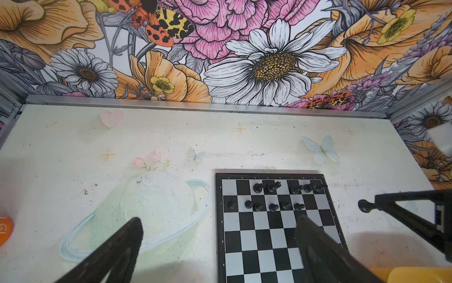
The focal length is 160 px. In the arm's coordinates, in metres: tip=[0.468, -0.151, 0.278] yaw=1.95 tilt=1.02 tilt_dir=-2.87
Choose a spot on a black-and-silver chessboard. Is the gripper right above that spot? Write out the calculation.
Black-and-silver chessboard: pixel (259, 255)
Going straight down, the gripper lands at: (197, 236)
Gap right in the picture ≈ 0.120 m
Gap up in the picture ≈ -0.031 m
Picture right, in the arm's axes = (cos(yaw), sin(yaw)) = (cos(1.95), sin(1.95)) = (-0.370, 0.929)
Picture up, in the arm's axes = (-sin(yaw), cos(yaw)) = (-0.929, -0.370)
Move = gap right · picture right + gap up · picture up = 0.120 · (-0.370, 0.929) + (-0.031) · (-0.929, -0.370) = (-0.016, 0.123) m
Target = tip + move = (0.468, -0.151) + (-0.016, 0.123) = (0.452, -0.028) m
Length of the move = √((-0.016)² + 0.123²) = 0.124 m
Lined up (within 0.02 m)? 0.124 ≥ 0.02, so no
